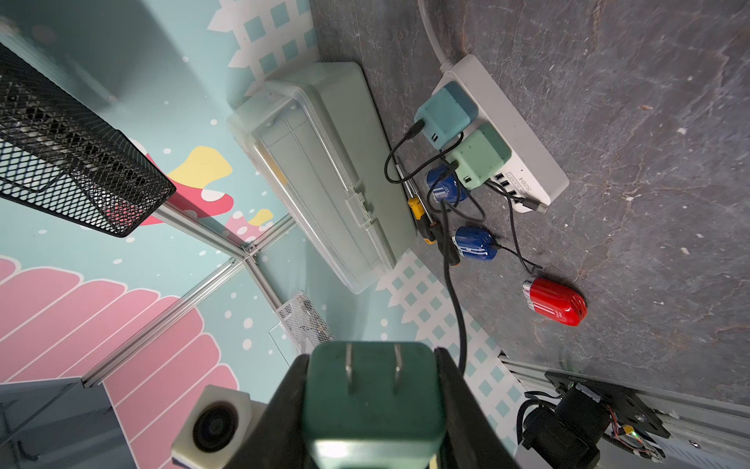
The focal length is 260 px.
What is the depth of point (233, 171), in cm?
63.1
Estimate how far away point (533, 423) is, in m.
0.443
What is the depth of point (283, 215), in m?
0.905
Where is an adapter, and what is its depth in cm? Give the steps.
Location: (449, 111)
Edges: (430, 97), (460, 132)
Span in pixels = sqrt((460 - 430)^2 + (132 - 97)^2) = 46 px
Real span ≈ 4.1 cm
Distance = focal length * real span / span in pixels = 260 * 4.1 / 46 = 23.2 cm
